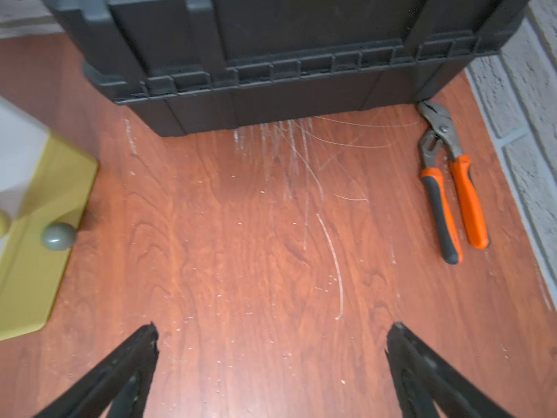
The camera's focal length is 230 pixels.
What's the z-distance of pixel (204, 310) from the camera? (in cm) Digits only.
26.6
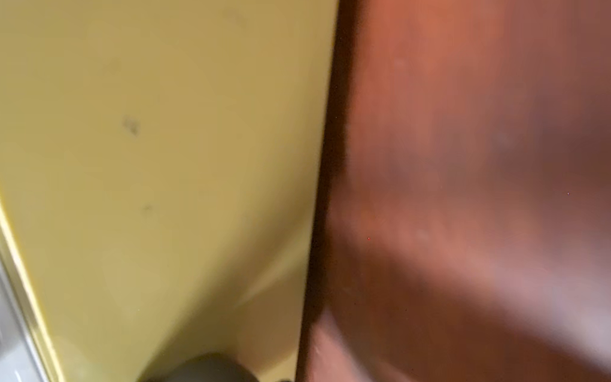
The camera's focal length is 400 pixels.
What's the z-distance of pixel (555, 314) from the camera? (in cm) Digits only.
5.4
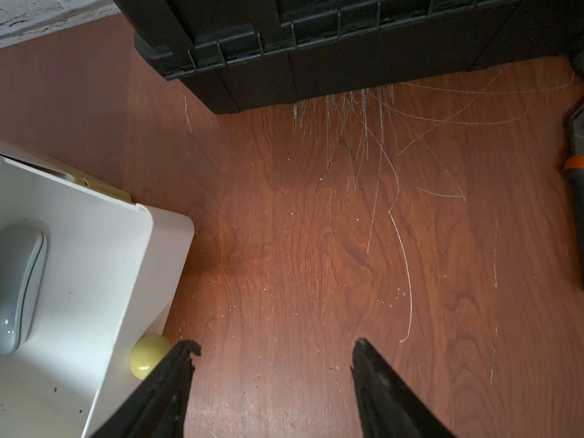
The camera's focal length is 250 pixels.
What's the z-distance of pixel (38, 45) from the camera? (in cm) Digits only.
38.0
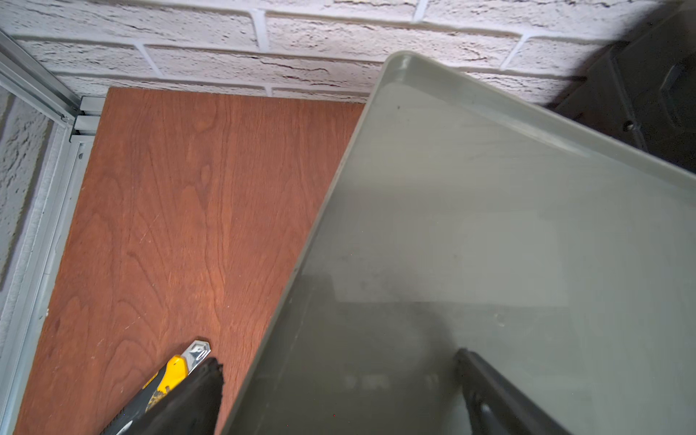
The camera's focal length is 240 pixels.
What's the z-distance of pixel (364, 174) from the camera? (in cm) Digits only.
11.6
